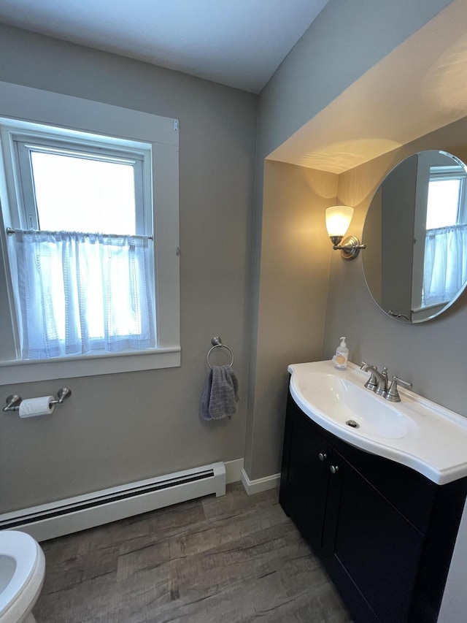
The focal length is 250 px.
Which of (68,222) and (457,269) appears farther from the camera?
(68,222)

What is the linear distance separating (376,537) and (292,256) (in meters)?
1.27

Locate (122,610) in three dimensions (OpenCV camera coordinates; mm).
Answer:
(-473, 1281, 1084)

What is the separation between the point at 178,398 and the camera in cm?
152

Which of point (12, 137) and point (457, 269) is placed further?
point (12, 137)

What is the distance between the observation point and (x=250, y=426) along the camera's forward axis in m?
1.64

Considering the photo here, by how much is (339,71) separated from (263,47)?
1.61 feet

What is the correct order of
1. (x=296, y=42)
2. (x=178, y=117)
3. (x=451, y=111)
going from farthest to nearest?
(x=178, y=117)
(x=296, y=42)
(x=451, y=111)

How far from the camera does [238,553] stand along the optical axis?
1.32 meters

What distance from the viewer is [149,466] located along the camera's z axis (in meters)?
1.54

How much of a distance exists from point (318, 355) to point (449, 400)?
29.2 inches

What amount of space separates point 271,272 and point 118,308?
851mm

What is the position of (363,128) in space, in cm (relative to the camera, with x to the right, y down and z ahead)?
(52, -74, 102)

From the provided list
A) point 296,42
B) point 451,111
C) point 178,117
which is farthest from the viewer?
point 178,117

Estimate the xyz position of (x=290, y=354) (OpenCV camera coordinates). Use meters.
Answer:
(0.36, 0.27, 1.59)

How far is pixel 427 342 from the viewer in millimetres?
1038

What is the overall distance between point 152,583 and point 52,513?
62cm

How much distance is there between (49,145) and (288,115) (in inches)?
42.7

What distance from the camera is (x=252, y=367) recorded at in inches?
62.5

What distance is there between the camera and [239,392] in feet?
5.43

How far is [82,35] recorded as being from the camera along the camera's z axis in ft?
3.44

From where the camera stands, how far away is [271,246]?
142 cm
